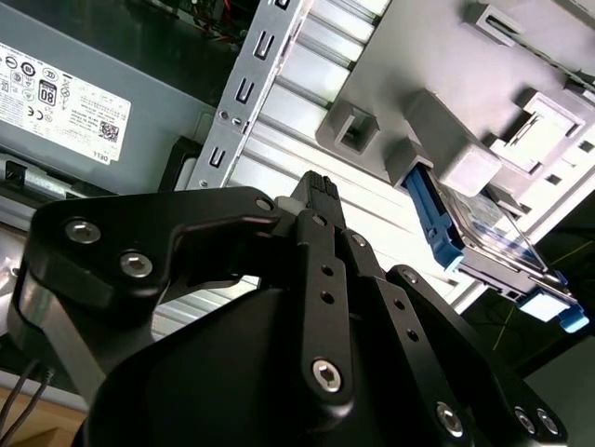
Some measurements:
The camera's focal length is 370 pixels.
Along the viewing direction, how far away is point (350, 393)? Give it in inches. 2.5in
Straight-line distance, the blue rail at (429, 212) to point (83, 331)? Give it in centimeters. 25.4cm
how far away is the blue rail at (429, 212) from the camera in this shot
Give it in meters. 0.277m
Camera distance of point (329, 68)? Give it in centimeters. 32.7cm
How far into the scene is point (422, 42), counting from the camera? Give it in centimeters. 30.6cm
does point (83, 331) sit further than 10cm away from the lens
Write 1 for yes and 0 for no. 0
